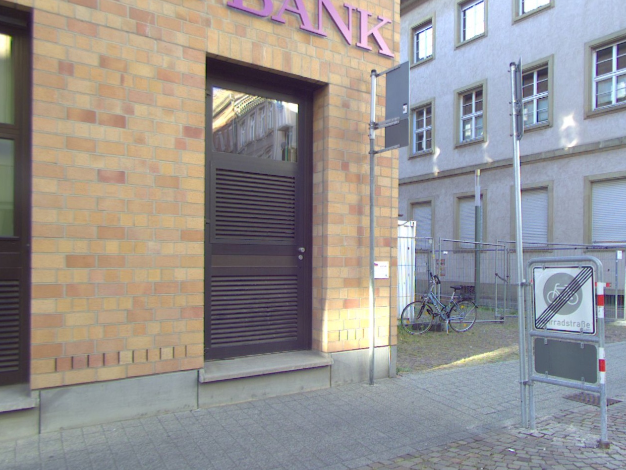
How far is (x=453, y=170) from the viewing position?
2016cm

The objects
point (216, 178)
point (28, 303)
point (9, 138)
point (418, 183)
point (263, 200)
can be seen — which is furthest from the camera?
point (418, 183)

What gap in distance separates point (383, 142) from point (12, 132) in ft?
12.5

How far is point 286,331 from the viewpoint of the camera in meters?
6.06

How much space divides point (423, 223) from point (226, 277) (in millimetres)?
17383

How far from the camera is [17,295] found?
4.57 meters

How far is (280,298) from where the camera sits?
5.98 m

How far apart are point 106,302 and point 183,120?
1.84 m

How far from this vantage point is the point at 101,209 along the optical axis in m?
4.65

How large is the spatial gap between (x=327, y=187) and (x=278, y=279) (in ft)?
4.05

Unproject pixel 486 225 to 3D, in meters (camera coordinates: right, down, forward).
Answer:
(6.84, -0.37, 18.86)

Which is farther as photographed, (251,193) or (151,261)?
(251,193)

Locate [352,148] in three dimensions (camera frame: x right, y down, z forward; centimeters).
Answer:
(51, -104, 614)

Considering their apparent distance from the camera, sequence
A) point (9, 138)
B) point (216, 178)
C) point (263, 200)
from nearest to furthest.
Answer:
point (9, 138)
point (216, 178)
point (263, 200)

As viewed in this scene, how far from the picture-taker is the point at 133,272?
4.77 meters

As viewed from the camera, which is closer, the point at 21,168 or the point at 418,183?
the point at 21,168

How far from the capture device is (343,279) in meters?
6.03

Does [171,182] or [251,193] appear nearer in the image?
[171,182]

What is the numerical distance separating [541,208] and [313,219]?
1365 cm

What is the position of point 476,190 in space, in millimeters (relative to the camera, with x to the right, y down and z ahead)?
(5644, -1467, 16555)

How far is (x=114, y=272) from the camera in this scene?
4.66 meters

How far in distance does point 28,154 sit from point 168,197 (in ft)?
3.87

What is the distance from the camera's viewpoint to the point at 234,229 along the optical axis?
18.8 ft
